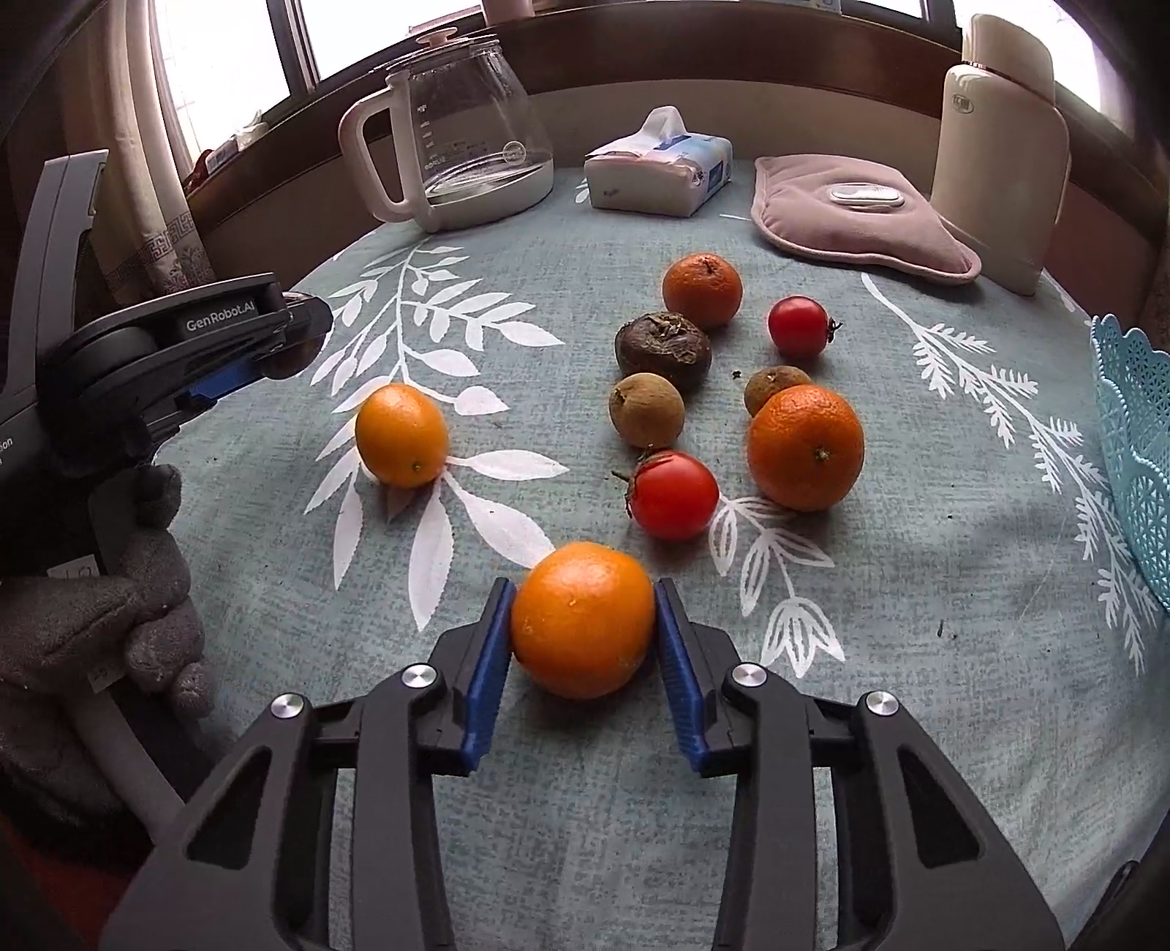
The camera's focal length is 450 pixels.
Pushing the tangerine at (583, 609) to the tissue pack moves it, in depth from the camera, farther
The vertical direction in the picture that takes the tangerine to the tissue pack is up.
